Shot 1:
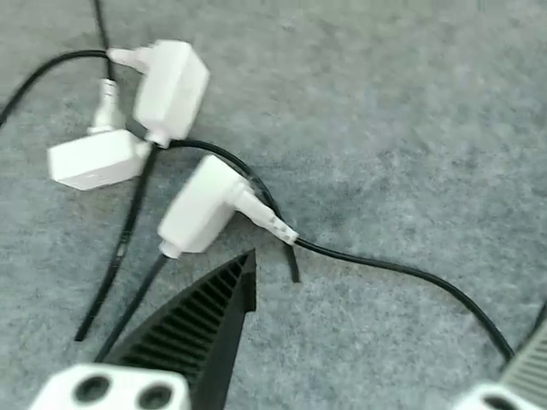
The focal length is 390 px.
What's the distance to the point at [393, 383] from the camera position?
178 mm
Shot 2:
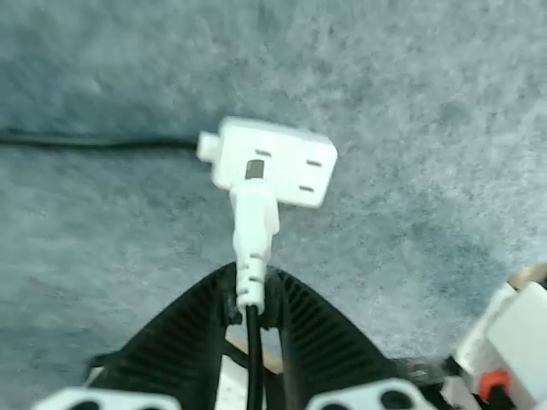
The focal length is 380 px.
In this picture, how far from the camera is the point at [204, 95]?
159 mm
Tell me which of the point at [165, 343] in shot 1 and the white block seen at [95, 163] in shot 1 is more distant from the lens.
the white block seen at [95, 163] in shot 1
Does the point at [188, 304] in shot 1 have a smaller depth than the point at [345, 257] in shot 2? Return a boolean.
true
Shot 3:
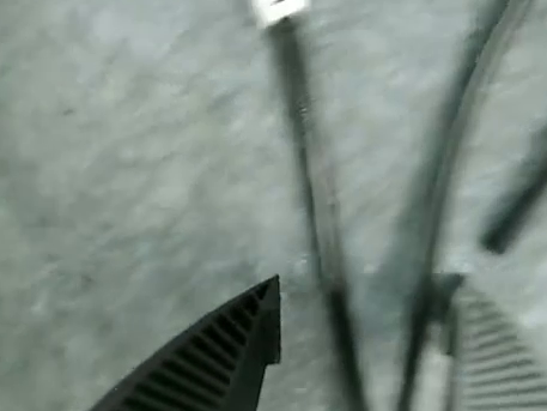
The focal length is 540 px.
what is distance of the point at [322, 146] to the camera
108 mm
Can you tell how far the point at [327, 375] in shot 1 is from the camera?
186 mm
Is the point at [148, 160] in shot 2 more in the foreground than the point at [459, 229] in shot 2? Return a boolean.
true
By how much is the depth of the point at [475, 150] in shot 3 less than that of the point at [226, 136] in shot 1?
121 mm
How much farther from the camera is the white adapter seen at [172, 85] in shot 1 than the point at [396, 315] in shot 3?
95 mm
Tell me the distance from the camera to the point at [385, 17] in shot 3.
102 mm
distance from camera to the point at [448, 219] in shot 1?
184 mm
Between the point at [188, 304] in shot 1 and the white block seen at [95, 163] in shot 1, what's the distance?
140 mm
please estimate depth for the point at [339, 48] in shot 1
213 mm
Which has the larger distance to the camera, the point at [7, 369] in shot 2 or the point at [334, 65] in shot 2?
the point at [7, 369] in shot 2
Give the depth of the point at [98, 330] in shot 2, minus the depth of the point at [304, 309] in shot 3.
94 mm
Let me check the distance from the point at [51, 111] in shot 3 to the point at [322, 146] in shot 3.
59 mm
